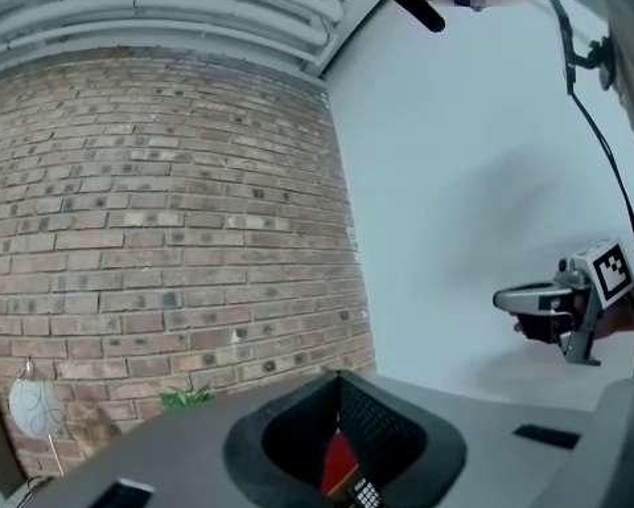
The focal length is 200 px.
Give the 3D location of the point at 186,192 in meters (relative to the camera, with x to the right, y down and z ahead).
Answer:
(-0.421, -0.203, 0.583)

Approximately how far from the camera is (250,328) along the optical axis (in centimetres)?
56.8

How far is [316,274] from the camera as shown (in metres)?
0.734

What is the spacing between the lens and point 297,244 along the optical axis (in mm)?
733

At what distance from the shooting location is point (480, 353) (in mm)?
420

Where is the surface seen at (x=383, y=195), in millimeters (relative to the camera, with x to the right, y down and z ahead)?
(265, -241, 765)

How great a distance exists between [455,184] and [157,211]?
907 mm

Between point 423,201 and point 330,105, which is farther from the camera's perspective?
point 330,105

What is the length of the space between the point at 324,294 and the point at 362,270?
8.96 inches

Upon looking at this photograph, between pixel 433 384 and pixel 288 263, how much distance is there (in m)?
0.660

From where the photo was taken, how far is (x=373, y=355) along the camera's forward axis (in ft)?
2.485

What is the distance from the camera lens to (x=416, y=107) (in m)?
0.621

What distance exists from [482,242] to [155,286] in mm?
915

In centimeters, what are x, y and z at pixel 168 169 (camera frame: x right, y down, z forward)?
(-49.5, -28.5, 56.8)

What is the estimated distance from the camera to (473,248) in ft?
1.546

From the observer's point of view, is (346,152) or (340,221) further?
(346,152)

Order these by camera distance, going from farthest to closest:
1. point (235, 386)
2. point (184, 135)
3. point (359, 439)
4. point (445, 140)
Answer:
point (184, 135) > point (445, 140) > point (235, 386) > point (359, 439)

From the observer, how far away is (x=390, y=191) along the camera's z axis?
737mm

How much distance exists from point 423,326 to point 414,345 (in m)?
0.087

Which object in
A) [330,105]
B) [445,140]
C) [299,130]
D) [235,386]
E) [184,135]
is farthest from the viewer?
[330,105]

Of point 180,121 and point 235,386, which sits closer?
point 235,386

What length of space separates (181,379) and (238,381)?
162mm

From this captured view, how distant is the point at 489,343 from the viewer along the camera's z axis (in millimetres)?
403
